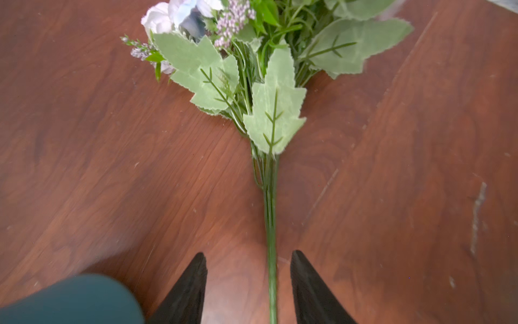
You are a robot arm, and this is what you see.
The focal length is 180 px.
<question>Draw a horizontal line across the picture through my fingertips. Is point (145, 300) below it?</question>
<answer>yes</answer>
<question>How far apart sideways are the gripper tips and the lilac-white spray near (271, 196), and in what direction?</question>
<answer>right by 1.6 cm</answer>
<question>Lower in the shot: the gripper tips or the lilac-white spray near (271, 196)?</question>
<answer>the gripper tips</answer>
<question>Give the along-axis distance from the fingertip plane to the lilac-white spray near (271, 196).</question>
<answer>about 5.5 cm</answer>
